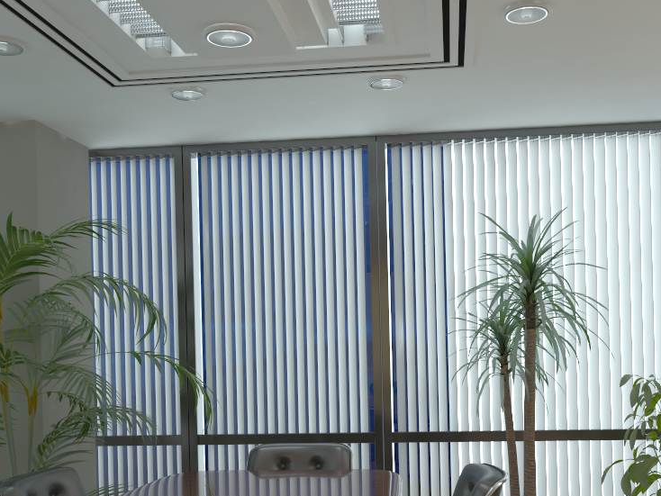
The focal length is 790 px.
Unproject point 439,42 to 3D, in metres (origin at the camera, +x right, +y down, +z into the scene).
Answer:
(0.57, -1.06, 4.27)

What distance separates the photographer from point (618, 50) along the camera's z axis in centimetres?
444

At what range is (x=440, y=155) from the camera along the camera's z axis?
6.16 meters

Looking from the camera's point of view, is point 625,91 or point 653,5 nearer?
point 653,5

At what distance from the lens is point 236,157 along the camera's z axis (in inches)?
252

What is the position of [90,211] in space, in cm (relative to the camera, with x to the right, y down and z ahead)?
(-193, -29, 661)

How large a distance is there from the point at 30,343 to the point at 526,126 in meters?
3.85

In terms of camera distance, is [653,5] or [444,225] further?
[444,225]

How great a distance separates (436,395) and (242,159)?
239 cm

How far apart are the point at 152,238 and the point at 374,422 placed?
2.29m

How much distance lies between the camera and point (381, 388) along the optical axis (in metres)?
5.94

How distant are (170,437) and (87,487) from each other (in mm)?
711

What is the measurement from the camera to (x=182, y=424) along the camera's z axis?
614 centimetres

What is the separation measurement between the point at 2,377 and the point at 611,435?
4.13 meters

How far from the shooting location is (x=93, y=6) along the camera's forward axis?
3832mm

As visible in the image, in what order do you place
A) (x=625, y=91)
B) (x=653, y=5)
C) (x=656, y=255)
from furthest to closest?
1. (x=656, y=255)
2. (x=625, y=91)
3. (x=653, y=5)

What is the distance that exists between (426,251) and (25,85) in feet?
9.72

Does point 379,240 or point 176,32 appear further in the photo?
point 379,240

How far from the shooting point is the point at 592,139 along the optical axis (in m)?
6.00

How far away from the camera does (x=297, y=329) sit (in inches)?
245

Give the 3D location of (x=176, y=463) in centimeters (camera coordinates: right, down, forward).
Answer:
(-124, 172, 627)

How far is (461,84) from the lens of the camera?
16.3 ft

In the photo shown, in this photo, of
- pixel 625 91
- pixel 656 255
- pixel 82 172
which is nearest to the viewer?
pixel 625 91
